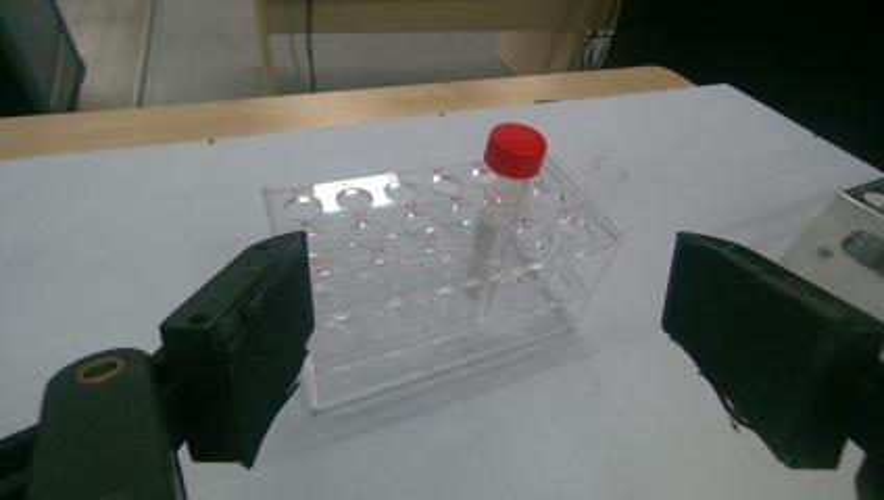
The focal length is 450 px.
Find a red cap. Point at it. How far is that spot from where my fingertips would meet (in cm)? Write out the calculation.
Where the fingertips would meet: at (481, 258), depth ~ 11.2 cm
Red cap: at (518, 142), depth ~ 15.9 cm
Forward = object depth - fingertip depth = 15.9 - 11.2 = 4.7 cm
Right of the fingertips ~ 1.7 cm
Down from the fingertips ~ -4.0 cm
Total distance = sqrt(forward**2 + right**2 + down**2) = sqrt(4.7**2 + 1.7**2 + (-4.0)**2) = 6.4 cm
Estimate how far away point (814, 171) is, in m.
0.433
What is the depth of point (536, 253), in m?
0.207
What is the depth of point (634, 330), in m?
0.270
